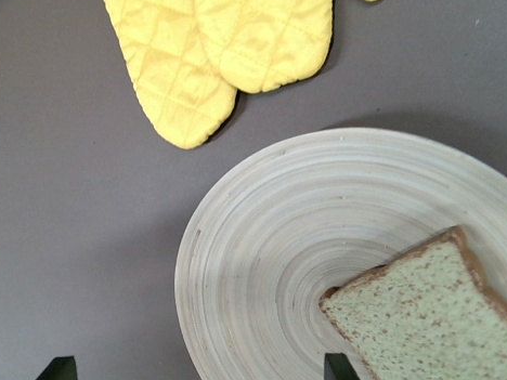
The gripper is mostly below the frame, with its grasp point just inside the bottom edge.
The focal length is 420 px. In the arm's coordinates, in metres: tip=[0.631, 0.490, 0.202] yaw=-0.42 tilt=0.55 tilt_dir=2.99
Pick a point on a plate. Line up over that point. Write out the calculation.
Plate: at (321, 207)
Where the gripper would land: (336, 233)
Offset right in the picture: about -0.011 m
Offset up in the picture: about 0.020 m
Picture right, in the arm's axes = (cos(yaw), sin(yaw)) = (cos(-0.42), sin(-0.42)) = (0.913, -0.408)
Picture up, in the arm's axes = (-sin(yaw), cos(yaw)) = (0.408, 0.913)
Move = offset right * picture right + offset up * picture up = -0.011 * (0.913, -0.408) + 0.020 * (0.408, 0.913) = (-0.002, 0.023) m
Target = tip + move = (0.631, 0.490) + (-0.002, 0.023) = (0.629, 0.513) m
Distance to move = sqrt((-0.002)^2 + 0.023^2) = 0.023 m
Lined up before moving (within 0.02 m)? 0.023 >= 0.02, so no
